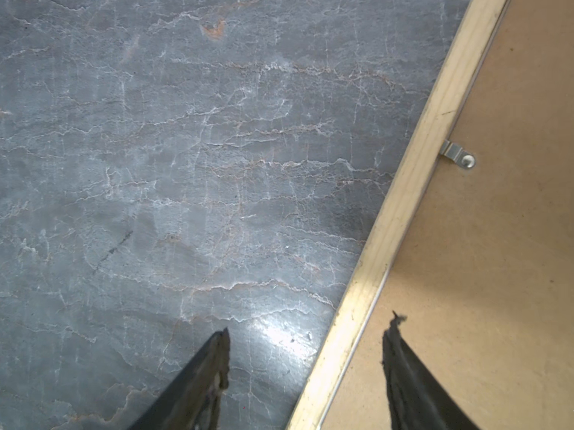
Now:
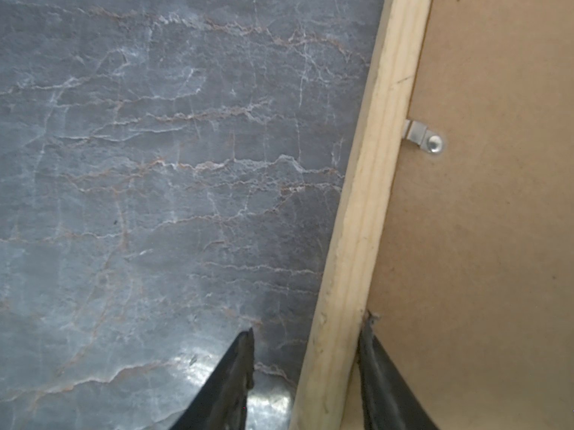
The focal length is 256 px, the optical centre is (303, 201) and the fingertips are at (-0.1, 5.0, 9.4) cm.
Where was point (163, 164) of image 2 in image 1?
[264, 162]
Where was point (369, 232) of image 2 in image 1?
[401, 215]
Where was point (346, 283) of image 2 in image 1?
[379, 244]
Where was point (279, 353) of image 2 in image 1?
[329, 289]
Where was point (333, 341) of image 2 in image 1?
[364, 277]
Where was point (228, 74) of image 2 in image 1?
[306, 102]
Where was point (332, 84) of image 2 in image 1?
[378, 108]
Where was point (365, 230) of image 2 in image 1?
[398, 213]
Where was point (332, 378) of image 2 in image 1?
[360, 299]
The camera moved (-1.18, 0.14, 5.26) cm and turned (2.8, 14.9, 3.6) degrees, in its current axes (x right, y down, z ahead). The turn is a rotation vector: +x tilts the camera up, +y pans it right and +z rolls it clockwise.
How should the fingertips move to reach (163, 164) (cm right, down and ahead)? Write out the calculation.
In image 1: (264, 162)
Lens distortion: small, but non-square pixels can throw off triangulation
Depth ≈ 11.0 cm
Right of the camera = (x - centre x) · depth / focal length = (163 - 303) · 11.0 / 256 = -6.0 cm
Down from the camera = (y - centre y) · depth / focal length = (164 - 201) · 11.0 / 256 = -1.6 cm
From the fingertips = (right, down, depth) - fingertips = (-6.0, -1.6, 11.0) - (-0.1, 5.0, 9.4) = (-5.9, -6.6, 1.6) cm
Between the fingers? no
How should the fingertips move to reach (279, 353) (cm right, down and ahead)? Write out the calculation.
In image 1: (329, 289)
Lens distortion: small
Corrected for the turn = (329, 289) rotated by (-2.8, -14.9, -3.6) degrees = (268, 304)
Parallax in y = 304 - 353 = -49 px
Pixels from centre = 304 - 201 = 103 px
Depth = (focal length · move down - pixels from centre · move ahead) / parallax = (256 · 0.14 - 103 · 5.26) / (-49) = (35.84 - 541.78) / (-49) = -505.94 / (-49) = 10.3 cm
Right of the camera ≈ -1.0 cm
Down from the camera ≈ 5.7 cm
From the fingertips = (right, down, depth) - fingertips = (-1.0, 5.7, 10.3) - (-0.1, 5.0, 9.4) = (-0.9, 0.7, 0.9) cm
Between the fingers? maybe
